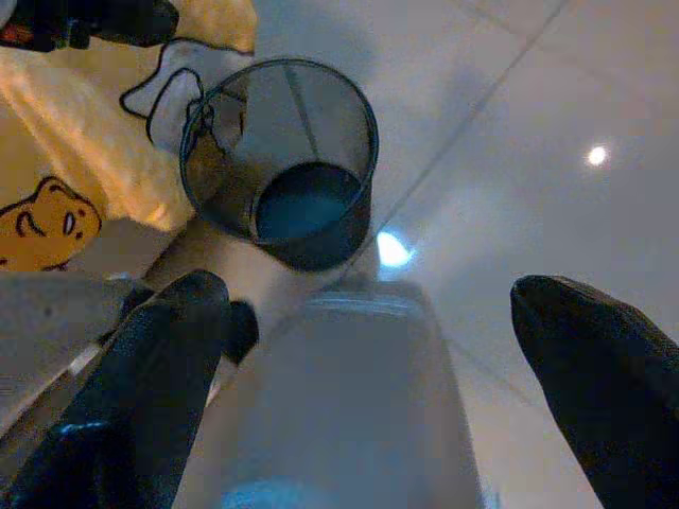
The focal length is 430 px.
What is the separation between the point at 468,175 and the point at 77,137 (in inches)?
21.31

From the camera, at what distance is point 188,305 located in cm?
8.5

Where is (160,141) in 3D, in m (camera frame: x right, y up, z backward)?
(-0.208, 0.126, -0.497)

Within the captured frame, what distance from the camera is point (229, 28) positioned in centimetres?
50.5

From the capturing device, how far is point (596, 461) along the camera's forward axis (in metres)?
0.078

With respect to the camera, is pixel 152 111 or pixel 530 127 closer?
pixel 152 111

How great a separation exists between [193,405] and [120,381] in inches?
0.81

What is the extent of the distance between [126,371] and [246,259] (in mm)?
679

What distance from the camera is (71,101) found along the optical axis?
0.374 metres

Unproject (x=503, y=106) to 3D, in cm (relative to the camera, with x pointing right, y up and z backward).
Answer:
(27.0, 23.7, -70.8)

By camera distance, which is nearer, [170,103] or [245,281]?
[170,103]

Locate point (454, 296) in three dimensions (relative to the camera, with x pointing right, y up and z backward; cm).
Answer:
(17.6, -7.1, -65.8)

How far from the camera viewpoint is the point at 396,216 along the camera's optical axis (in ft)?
2.309

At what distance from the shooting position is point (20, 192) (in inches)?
15.57

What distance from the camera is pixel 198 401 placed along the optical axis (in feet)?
0.267

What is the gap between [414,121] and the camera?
73.2 centimetres

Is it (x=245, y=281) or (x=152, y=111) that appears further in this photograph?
(x=245, y=281)

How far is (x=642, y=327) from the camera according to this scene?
7.0 cm

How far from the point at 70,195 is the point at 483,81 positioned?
2.081ft

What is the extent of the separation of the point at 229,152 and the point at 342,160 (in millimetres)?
170

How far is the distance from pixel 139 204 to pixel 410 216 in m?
0.411
